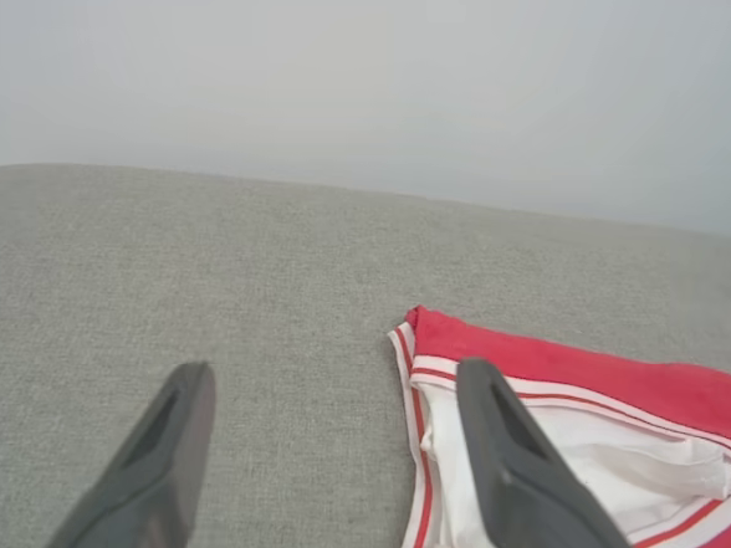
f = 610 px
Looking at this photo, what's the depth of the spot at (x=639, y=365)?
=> about 32.2 centimetres
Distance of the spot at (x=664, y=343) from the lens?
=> about 34.3 centimetres
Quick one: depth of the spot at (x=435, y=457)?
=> about 26.6 centimetres
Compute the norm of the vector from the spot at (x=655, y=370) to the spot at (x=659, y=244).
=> about 13.3 centimetres
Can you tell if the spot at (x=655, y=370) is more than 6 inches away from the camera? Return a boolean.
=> true
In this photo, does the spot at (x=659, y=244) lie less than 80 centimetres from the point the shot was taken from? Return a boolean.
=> true
